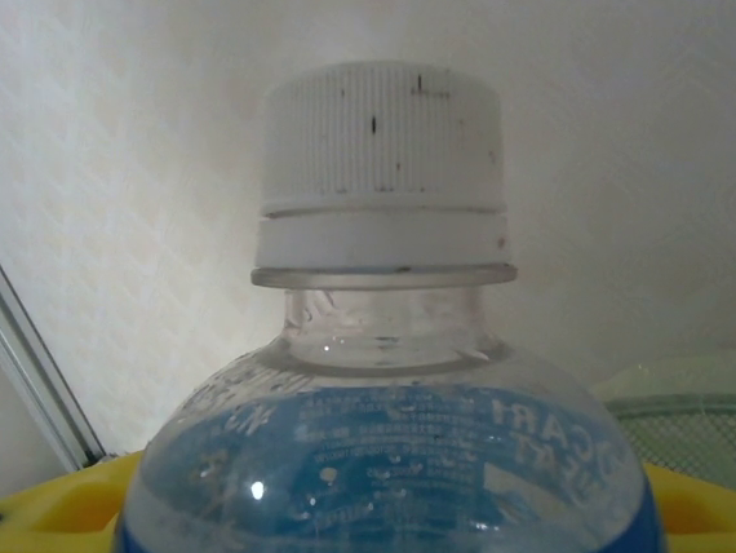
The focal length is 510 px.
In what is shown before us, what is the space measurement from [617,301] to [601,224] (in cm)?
4.3

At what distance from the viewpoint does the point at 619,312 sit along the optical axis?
250 millimetres

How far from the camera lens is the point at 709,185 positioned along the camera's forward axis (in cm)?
20.4

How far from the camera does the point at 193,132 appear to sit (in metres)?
0.323

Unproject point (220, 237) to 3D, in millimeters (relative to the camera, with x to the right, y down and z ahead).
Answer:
(-104, -28, 362)

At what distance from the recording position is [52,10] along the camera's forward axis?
12.98 inches

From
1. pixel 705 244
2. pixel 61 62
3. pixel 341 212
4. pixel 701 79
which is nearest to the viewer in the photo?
pixel 341 212

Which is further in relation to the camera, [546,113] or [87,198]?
[87,198]

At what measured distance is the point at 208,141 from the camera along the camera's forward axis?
321 millimetres

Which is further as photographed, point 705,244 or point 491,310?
point 491,310

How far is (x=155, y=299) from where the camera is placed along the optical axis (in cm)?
44.5

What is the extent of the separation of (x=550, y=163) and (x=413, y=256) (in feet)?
0.571

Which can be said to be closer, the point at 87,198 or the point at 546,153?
the point at 546,153

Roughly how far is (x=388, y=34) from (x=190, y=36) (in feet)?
0.406

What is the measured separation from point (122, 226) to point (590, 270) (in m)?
0.353

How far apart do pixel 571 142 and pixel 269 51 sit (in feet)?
0.528

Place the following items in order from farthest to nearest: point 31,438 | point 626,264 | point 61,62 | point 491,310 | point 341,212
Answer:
point 31,438, point 61,62, point 491,310, point 626,264, point 341,212

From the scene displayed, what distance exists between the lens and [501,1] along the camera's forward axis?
0.205 meters

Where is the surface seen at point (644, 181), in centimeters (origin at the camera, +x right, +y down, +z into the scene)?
(12.0, -4.1, 21.5)

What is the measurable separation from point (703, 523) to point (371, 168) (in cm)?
6.7

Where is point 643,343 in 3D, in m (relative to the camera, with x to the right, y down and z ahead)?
(0.140, 0.034, 0.252)

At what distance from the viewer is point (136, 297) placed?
1.509 feet

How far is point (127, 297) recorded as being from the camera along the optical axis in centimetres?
46.8
